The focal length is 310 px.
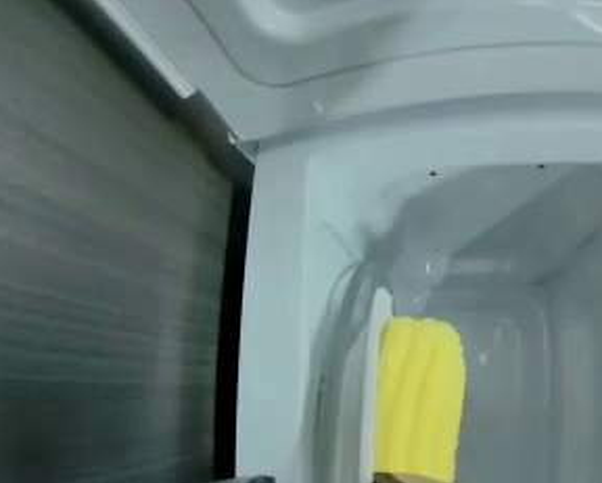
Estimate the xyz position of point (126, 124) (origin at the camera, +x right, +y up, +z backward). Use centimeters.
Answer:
(-5.9, 4.2, -10.4)

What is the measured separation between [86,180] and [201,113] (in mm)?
62

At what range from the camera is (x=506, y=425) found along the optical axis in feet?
0.83

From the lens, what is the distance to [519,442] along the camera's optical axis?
0.24 meters

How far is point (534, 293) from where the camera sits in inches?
11.66

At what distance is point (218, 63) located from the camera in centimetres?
11.5

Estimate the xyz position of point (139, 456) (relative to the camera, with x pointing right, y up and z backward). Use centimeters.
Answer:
(-5.4, -6.5, -7.9)

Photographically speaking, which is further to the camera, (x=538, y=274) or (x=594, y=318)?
(x=538, y=274)

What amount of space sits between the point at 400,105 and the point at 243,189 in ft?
0.27

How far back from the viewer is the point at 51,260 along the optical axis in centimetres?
7.4

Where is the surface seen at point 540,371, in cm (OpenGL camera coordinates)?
(25.6, -12.5, -26.1)

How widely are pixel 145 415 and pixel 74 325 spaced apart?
3.7cm

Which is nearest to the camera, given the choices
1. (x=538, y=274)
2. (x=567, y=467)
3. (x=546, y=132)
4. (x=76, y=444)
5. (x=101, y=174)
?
(x=76, y=444)

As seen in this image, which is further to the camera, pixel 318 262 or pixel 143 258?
pixel 318 262

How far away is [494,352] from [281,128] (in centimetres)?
31.3

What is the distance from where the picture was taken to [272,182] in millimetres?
147

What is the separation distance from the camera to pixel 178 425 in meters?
0.10

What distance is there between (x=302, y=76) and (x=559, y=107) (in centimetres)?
10.1

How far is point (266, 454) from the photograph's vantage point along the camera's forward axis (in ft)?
0.32

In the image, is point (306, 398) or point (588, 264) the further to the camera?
point (588, 264)

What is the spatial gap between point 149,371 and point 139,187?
0.06m

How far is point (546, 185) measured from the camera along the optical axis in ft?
0.53

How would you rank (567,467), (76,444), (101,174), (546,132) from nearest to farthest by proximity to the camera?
1. (76,444)
2. (101,174)
3. (546,132)
4. (567,467)
